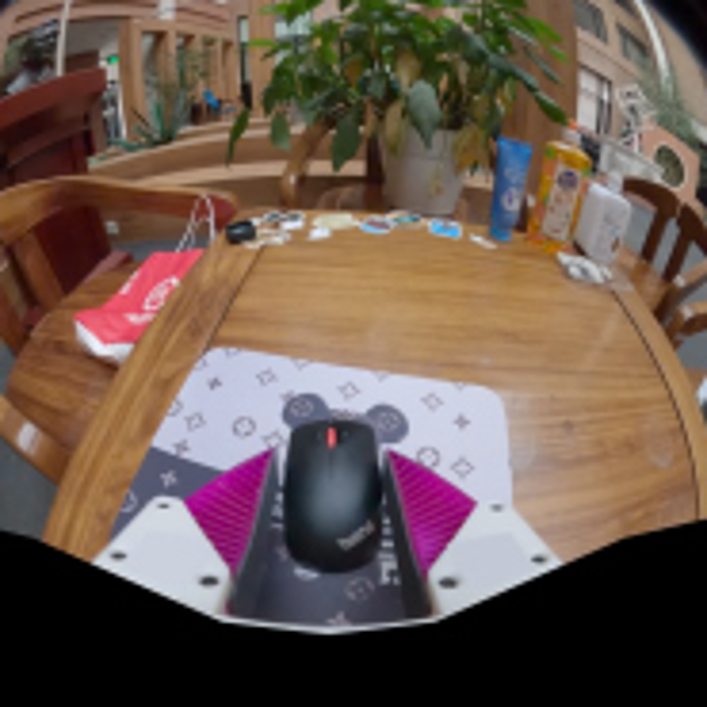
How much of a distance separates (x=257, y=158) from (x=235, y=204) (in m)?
1.370

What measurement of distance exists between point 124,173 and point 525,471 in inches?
102.59

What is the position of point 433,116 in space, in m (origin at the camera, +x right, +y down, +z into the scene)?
(0.177, -0.483, 0.549)

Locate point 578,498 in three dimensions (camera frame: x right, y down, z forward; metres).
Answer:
(0.171, 0.112, 0.188)

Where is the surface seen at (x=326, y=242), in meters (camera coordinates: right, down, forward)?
(-0.034, -0.147, 0.428)

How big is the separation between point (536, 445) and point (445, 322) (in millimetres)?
150

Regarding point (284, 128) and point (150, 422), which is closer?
point (150, 422)

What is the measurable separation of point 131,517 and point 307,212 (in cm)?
48.4

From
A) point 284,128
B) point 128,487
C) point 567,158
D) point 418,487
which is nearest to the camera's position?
point 418,487

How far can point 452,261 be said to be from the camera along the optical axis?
40.8 cm

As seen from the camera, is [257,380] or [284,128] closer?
[257,380]

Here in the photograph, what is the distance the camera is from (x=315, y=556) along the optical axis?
15.5 centimetres

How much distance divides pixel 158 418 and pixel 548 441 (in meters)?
0.306

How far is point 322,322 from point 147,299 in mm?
436

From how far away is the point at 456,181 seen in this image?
81.1 centimetres

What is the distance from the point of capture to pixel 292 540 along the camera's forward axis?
0.163m

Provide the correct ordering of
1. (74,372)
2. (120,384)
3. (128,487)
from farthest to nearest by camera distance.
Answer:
1. (74,372)
2. (120,384)
3. (128,487)

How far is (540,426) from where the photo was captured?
0.237 meters

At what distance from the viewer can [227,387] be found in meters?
0.251

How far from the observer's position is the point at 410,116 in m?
0.565

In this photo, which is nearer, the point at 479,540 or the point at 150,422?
the point at 479,540

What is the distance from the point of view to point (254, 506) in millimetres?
109

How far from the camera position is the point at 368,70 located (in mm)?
597
